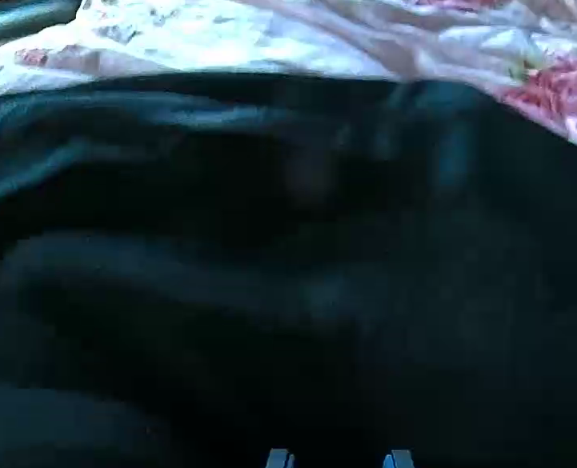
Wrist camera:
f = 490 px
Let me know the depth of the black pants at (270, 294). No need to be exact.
The depth is 5 inches.
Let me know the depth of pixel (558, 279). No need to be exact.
The depth is 5 inches.
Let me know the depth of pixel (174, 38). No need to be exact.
The depth is 12 inches.
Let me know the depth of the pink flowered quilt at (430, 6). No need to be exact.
The depth is 15 inches.
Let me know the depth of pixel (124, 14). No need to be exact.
The depth is 14 inches.
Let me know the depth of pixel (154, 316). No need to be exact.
The depth is 5 inches.
